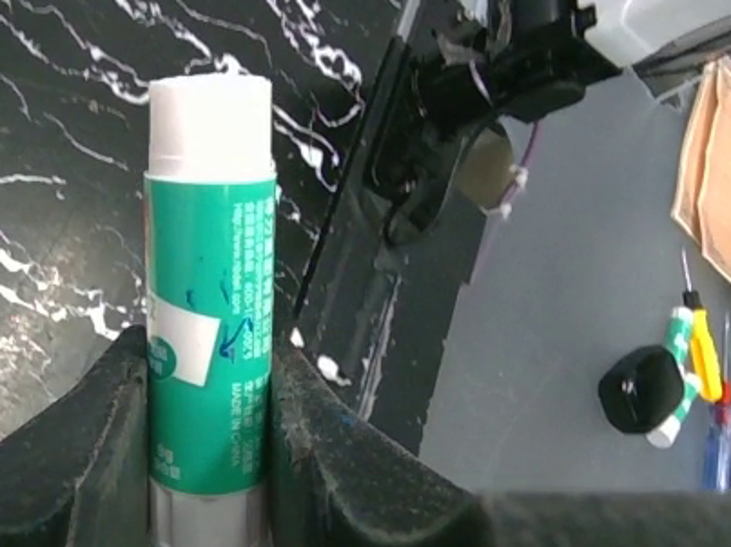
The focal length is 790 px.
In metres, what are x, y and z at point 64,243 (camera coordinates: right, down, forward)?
(-0.153, -0.015, 0.381)

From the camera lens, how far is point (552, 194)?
0.689 meters

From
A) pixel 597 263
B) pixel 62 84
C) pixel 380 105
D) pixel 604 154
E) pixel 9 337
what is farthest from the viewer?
pixel 604 154

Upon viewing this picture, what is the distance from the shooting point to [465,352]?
0.575 meters

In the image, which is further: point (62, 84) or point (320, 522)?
point (62, 84)

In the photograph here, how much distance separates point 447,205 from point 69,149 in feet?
0.956

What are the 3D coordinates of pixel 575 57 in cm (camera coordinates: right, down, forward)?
(12.2, -12.9, 49.0)

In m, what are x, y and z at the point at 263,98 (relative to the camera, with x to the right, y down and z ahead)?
(-0.014, -0.024, 0.105)

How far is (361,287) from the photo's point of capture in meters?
0.519

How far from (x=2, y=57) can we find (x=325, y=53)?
0.230 m

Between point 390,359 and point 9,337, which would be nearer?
point 9,337

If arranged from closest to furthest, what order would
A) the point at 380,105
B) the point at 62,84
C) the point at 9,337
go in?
the point at 9,337
the point at 62,84
the point at 380,105

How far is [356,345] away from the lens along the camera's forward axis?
19.89 inches

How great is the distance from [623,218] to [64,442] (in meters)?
0.725

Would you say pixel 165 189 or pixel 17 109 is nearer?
pixel 165 189

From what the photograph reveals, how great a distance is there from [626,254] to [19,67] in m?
0.555

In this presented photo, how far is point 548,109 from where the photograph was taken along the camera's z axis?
1.760 feet

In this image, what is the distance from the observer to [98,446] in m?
0.085

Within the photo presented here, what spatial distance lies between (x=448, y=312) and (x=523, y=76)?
0.167 metres

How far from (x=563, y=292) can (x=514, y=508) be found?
25.71 inches

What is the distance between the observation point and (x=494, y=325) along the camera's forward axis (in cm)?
60.3

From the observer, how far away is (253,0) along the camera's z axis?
0.502 meters

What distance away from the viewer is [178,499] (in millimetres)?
114
